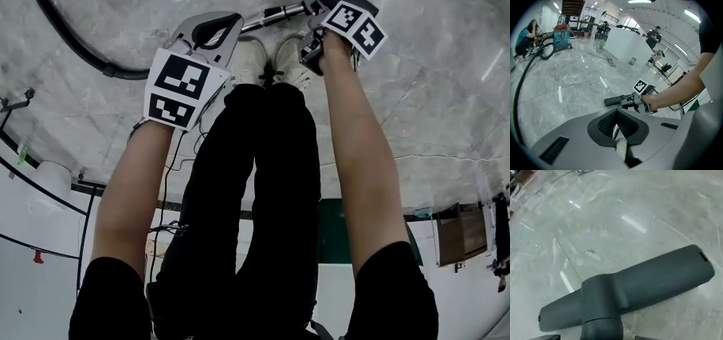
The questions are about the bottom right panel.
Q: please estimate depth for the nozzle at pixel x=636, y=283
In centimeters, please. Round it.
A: 10 cm
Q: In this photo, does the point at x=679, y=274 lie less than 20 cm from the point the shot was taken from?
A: yes
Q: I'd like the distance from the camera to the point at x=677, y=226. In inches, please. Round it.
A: 6 in
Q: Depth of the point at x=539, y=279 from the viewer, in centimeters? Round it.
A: 20 cm
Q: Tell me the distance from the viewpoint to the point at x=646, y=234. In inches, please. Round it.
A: 7 in
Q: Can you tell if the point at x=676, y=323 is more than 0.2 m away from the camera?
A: no
